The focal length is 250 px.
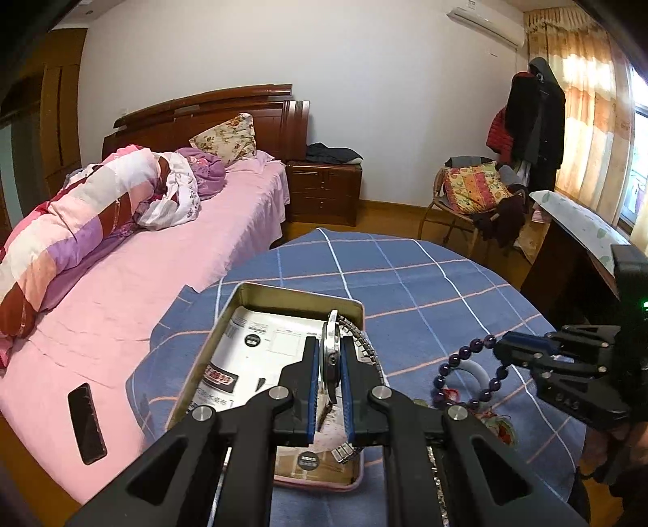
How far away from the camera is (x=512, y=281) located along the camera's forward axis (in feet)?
4.857

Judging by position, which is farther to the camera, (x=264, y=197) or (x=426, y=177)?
(x=426, y=177)

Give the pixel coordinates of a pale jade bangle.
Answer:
(472,367)

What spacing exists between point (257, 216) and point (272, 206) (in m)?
0.257

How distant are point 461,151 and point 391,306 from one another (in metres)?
2.225

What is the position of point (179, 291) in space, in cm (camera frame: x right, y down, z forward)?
(-35.6, 2.8, 52.8)

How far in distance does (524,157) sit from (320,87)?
1628 mm

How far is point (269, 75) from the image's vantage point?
1419 mm

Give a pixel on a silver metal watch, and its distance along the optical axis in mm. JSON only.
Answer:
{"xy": [332, 348], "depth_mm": 107}

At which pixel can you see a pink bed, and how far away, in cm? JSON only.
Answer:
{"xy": [141, 283], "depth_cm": 53.2}

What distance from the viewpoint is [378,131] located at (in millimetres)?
1756

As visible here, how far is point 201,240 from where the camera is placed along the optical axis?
0.729 meters

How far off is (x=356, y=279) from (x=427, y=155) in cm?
203.4

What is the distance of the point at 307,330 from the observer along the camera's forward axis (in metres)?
0.290

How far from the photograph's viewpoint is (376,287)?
0.366 meters

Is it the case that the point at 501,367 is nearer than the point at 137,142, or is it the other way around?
the point at 501,367

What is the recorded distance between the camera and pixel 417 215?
7.056ft

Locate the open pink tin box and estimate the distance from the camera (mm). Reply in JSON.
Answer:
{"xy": [299, 295], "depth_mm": 285}

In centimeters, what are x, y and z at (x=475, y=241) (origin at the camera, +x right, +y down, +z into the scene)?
(82.3, -21.2, 119.4)

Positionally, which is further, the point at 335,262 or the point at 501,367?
the point at 335,262

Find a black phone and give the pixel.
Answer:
(87, 422)

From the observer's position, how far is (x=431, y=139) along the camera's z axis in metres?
1.776
